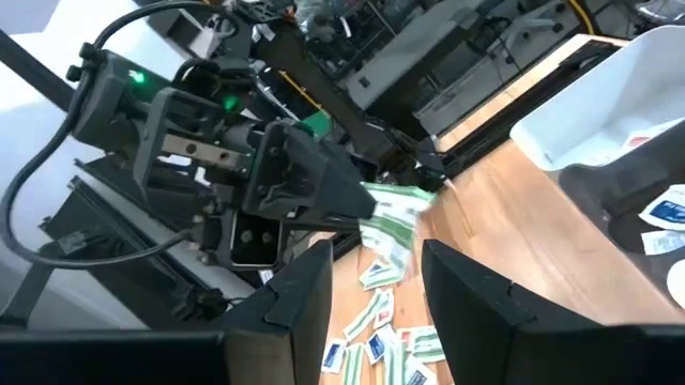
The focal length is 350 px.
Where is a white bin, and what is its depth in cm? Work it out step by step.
Position in the image: (624, 101)
Endpoints: (589, 71), (634, 133)
Size in the image = √((634 - 589)² + (133 - 71)²) = 77 px
Physical size ≈ 9.3 cm
Distance = focal length × physical size / size in the image = 350 × 9.3 / 77 = 42.3 cm
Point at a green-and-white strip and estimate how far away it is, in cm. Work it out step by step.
Position in the image: (355, 327)
Endpoints: (346, 337), (382, 295)
Size in the image = √((382 - 346)² + (337 - 295)²) = 55 px
Physical size ≈ 8.6 cm
Distance = focal length × physical size / size in the image = 350 × 8.6 / 55 = 54.7 cm
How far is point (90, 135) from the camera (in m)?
0.23
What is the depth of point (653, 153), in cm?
32.5
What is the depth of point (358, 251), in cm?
70.9
